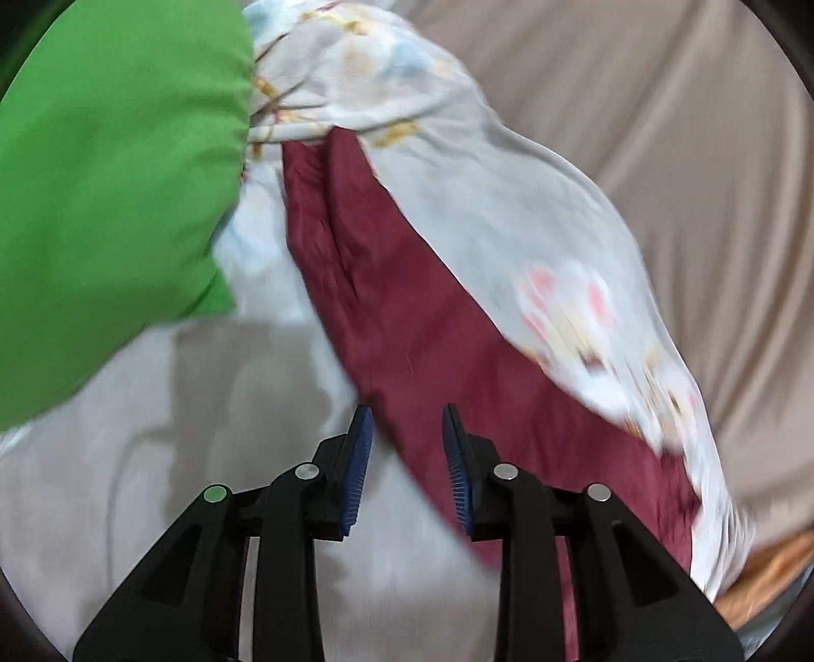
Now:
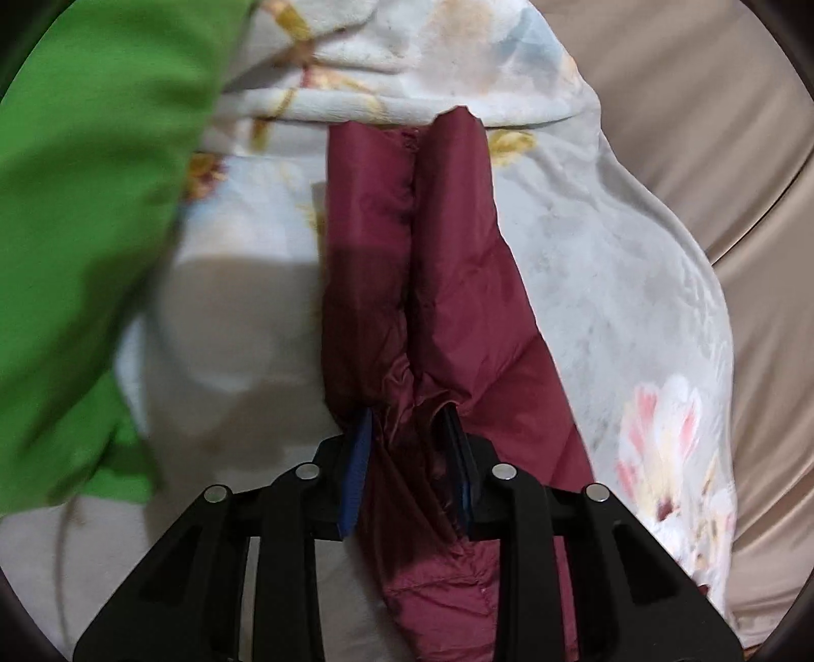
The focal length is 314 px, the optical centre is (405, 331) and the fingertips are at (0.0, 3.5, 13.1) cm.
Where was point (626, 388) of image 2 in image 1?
[516, 267]
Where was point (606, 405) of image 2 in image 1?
[498, 277]
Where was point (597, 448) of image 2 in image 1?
[499, 307]
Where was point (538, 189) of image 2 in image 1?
[424, 154]
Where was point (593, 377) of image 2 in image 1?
[481, 259]
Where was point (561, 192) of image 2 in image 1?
[443, 153]
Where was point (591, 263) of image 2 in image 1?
[469, 192]
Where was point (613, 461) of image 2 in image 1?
[518, 317]
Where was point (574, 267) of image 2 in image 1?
[455, 196]
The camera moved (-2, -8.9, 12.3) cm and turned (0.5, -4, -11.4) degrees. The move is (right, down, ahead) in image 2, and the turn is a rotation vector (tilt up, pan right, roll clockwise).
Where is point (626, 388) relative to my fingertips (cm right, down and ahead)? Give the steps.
In image 1: (516, 267)
Lens distortion: too large to triangulate
Depth ≈ 21.0 cm
Right of the camera ≈ 18.3 cm
Down from the camera ≈ 4.7 cm
From the fingertips = (right, down, depth) - fingertips = (18.3, 4.7, 21.0) - (0.0, 3.5, 13.1) = (18.3, 1.2, 7.9) cm
Between the fingers? no
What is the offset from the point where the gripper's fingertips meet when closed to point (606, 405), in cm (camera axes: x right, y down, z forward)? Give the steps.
In image 1: (498, 277)
Lens distortion: too large to triangulate
Depth ≈ 19.7 cm
Right of the camera ≈ 15.1 cm
Down from the camera ≈ 5.5 cm
From the fingertips = (right, down, depth) - fingertips = (15.1, 5.5, 19.7) - (0.0, 3.5, 13.1) = (15.1, 2.0, 6.6) cm
Between the fingers? no
